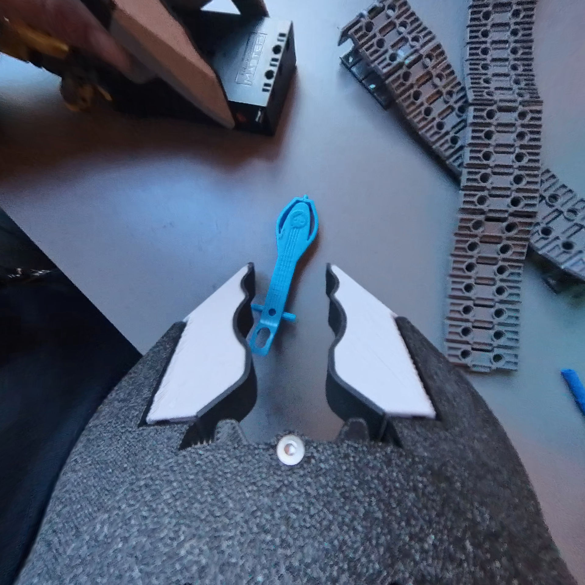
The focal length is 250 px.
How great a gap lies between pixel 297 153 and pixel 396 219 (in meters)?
0.08

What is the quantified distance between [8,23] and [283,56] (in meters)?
0.16

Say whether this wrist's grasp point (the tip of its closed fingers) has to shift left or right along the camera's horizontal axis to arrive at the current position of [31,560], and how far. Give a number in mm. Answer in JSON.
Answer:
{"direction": "left", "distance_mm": 43}

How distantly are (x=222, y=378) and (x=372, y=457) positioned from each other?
4.3 centimetres

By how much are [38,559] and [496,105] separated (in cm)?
23.4

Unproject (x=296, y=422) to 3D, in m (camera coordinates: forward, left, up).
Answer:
(0.148, -0.002, -0.078)

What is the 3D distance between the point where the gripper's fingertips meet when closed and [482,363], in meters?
0.12

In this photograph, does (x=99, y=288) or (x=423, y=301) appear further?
(x=99, y=288)

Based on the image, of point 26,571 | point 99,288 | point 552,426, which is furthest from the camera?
point 99,288

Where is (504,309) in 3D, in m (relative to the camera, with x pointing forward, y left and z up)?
(0.134, -0.115, -0.009)

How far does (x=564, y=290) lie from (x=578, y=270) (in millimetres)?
21

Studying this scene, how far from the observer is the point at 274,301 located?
14.6cm

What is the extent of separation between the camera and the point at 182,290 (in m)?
0.16

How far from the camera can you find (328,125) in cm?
16.3

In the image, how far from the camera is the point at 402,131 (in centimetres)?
15.7

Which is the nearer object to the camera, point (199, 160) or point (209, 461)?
point (209, 461)

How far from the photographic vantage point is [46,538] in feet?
0.14

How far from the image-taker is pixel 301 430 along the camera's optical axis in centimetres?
14.7

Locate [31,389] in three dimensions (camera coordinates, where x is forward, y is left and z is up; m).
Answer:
(0.162, 0.173, -0.064)

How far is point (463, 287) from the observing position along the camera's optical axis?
13.7cm

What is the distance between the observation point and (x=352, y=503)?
0.145ft

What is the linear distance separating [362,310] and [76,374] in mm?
206

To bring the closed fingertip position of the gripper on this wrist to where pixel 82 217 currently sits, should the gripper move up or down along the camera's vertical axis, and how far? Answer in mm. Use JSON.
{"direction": "up", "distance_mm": 40}

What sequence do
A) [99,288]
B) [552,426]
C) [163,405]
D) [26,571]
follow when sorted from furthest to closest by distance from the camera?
[99,288] > [552,426] > [163,405] > [26,571]

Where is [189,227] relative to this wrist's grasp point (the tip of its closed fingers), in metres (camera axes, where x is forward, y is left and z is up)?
(0.015, 0.070, 0.030)

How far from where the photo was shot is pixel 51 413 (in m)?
0.16
